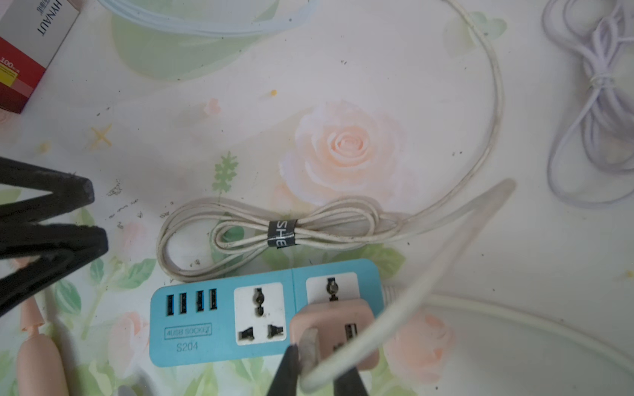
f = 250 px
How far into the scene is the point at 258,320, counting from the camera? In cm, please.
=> ~16.1 centimeters
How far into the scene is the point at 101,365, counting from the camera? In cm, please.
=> ~19.4 centimeters
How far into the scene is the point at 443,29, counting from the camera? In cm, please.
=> ~23.8 centimeters
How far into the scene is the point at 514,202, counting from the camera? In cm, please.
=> ~19.0 centimeters
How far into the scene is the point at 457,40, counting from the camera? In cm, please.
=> ~23.3 centimeters
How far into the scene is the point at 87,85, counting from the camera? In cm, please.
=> ~27.1 centimeters
